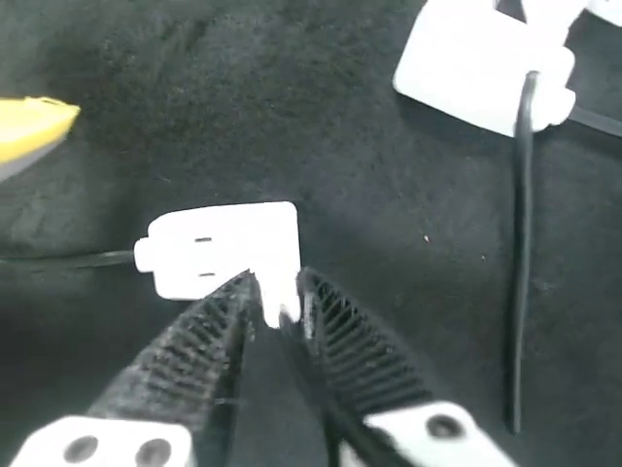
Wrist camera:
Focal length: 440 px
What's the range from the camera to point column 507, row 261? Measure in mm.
161
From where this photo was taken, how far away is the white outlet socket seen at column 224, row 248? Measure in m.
0.146
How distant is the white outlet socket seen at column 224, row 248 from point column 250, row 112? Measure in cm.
5.0
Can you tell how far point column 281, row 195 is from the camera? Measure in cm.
16.1
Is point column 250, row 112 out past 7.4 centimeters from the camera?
yes
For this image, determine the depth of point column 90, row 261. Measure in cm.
16.5
